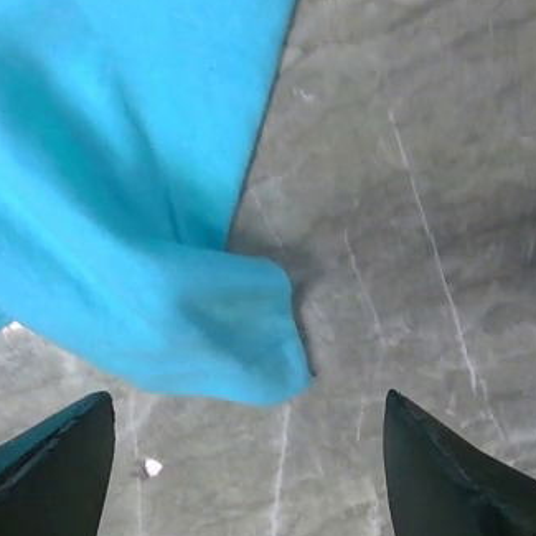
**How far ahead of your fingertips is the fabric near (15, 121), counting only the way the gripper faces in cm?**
7.3

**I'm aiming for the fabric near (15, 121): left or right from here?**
left

